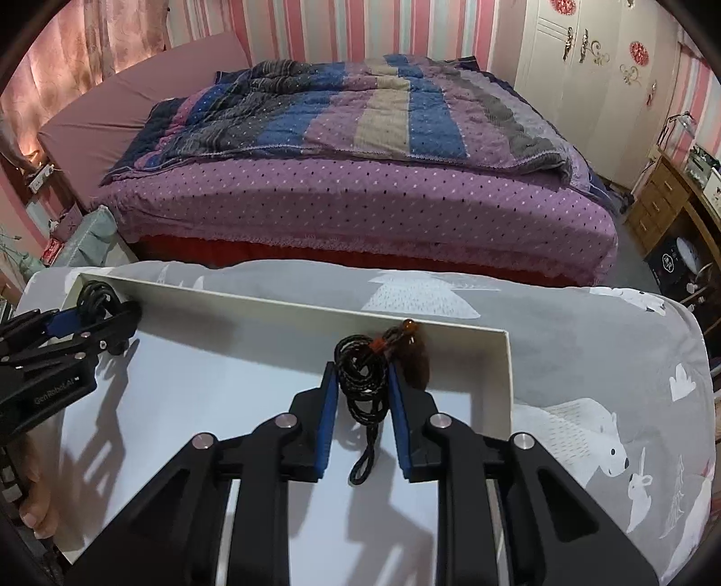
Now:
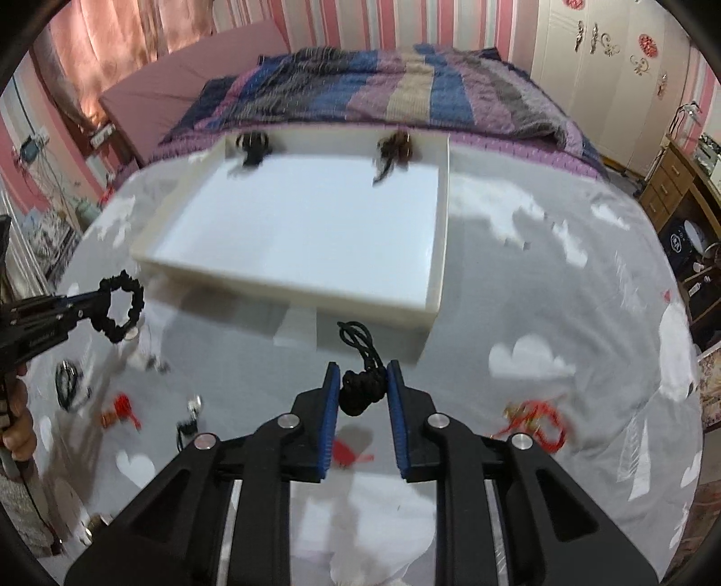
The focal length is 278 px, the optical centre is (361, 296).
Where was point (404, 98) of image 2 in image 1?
[376, 122]
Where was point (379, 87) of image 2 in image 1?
[345, 108]
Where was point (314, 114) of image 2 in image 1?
[264, 148]
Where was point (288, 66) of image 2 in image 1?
[243, 83]
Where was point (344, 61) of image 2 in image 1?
[305, 76]
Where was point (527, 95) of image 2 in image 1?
[518, 113]
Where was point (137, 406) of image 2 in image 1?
out of view
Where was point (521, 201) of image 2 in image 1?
[601, 441]
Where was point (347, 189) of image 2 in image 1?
hidden
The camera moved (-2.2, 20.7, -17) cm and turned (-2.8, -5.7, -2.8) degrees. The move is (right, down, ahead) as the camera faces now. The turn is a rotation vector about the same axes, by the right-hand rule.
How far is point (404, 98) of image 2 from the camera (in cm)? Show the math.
In image 1: (376, 122)
Lens distortion: too large to triangulate
Estimated depth ≈ 90.1 cm
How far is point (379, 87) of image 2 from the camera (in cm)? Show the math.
In image 1: (345, 108)
Lens distortion: too large to triangulate
Estimated depth ≈ 99.8 cm
